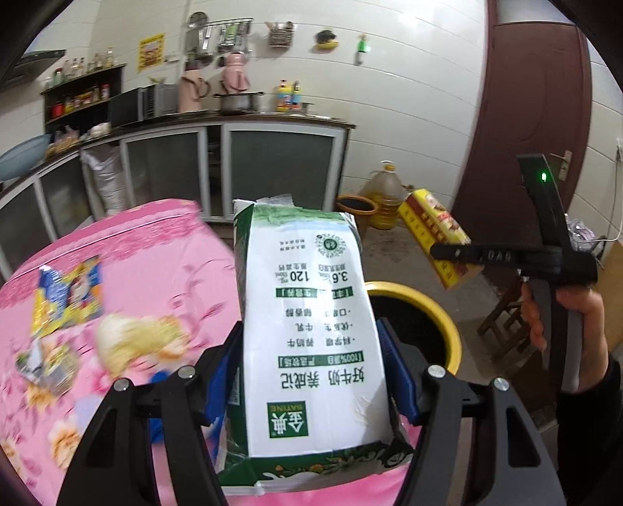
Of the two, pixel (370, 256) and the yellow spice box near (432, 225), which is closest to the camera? The yellow spice box near (432, 225).
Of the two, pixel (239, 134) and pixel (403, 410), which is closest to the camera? Pixel (403, 410).
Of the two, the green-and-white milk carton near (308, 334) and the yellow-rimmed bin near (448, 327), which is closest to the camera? The green-and-white milk carton.
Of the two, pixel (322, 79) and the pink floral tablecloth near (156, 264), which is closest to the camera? The pink floral tablecloth near (156, 264).
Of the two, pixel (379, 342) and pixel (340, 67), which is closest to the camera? Pixel (379, 342).
